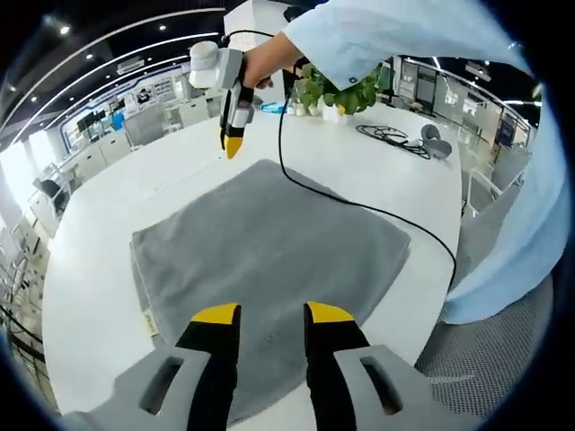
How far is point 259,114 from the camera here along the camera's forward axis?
2.855 feet

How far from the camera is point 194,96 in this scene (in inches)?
103.80

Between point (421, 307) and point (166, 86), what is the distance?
705.4 cm

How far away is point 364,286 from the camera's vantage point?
0.692 feet

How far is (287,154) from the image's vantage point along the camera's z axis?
0.48m

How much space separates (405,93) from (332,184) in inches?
271.99

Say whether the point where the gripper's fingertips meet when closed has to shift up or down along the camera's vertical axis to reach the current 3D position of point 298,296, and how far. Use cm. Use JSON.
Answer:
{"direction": "down", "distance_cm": 4.1}

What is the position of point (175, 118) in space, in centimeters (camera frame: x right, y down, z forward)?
(-149.2, -141.9, 214.8)

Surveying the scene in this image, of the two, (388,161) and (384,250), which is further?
(388,161)

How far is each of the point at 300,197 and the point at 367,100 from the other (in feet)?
1.78

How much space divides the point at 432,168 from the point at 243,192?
0.57m

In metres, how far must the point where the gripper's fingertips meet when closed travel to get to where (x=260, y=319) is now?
0.09

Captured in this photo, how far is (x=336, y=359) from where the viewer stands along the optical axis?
0.180 feet

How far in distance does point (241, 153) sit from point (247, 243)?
1.104ft

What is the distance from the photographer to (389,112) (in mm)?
1016

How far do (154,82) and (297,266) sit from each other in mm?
7000

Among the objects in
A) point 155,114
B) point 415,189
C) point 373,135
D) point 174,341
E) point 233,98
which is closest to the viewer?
point 174,341

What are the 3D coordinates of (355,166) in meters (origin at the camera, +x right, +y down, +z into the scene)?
(0.184, -0.128, 0.431)

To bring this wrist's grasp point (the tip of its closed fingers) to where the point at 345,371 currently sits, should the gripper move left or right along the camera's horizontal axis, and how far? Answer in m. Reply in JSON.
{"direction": "right", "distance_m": 0.025}

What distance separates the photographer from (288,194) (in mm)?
350

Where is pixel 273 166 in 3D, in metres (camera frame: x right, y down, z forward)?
(-0.016, -0.121, 0.432)

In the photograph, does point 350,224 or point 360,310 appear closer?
point 360,310

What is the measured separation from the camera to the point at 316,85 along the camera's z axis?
23.74 inches

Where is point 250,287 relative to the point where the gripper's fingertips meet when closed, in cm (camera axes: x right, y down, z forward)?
(-3.4, 3.4, 9.6)

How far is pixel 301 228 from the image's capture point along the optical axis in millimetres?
287

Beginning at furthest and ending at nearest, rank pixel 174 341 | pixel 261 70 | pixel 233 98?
pixel 233 98 > pixel 261 70 > pixel 174 341

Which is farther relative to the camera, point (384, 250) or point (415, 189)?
point (415, 189)
